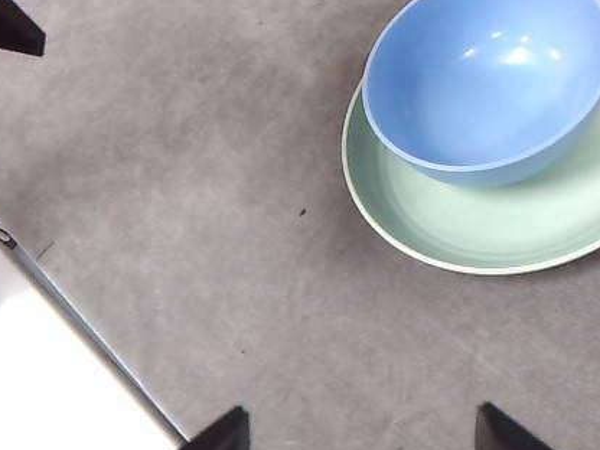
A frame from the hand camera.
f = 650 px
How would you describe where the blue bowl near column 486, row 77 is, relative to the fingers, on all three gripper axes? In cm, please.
right 7.9, up 3.8, forward 31.7
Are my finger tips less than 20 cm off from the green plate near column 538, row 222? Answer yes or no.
No
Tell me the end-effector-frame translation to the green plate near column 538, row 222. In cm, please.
right 10.0, down 3.5, forward 24.6
